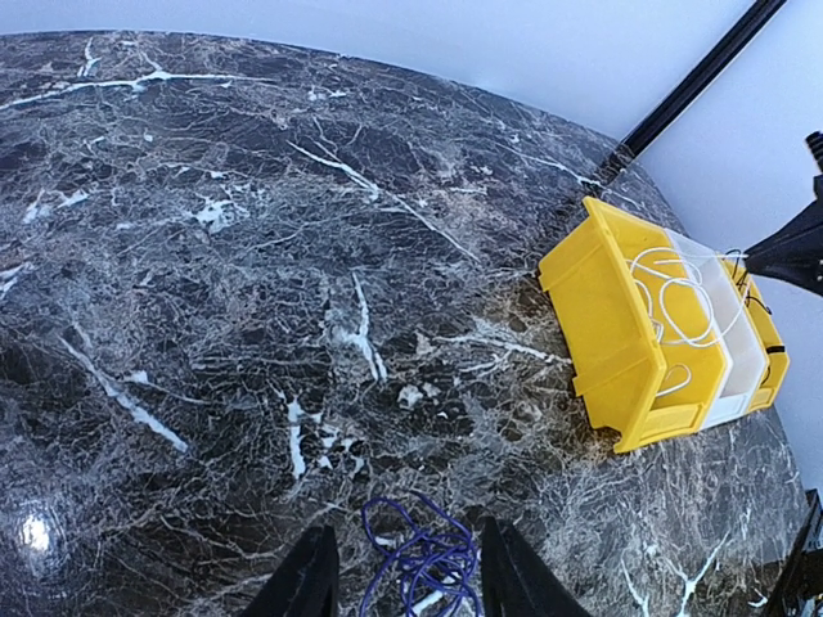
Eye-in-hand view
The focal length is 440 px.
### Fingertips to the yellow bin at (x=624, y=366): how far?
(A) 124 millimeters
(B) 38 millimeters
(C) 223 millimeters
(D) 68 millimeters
(C) 223 millimeters

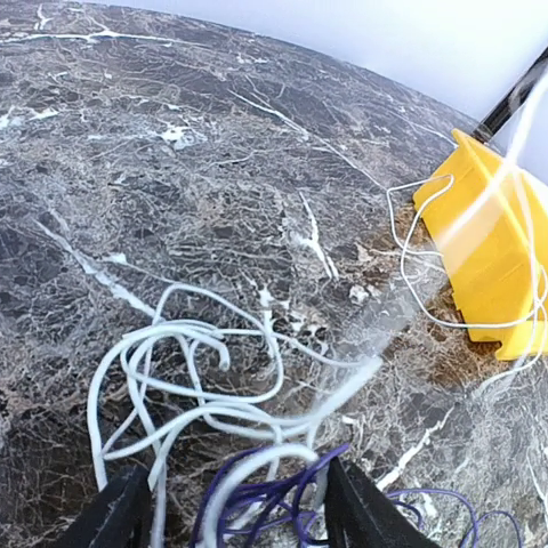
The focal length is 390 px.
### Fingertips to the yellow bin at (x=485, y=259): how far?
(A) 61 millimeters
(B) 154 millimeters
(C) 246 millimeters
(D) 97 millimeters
(C) 246 millimeters

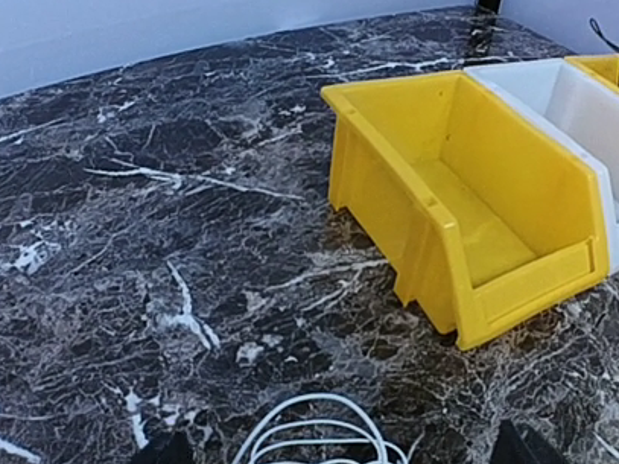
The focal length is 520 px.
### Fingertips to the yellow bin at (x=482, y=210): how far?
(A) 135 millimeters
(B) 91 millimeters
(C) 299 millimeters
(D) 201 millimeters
(C) 299 millimeters

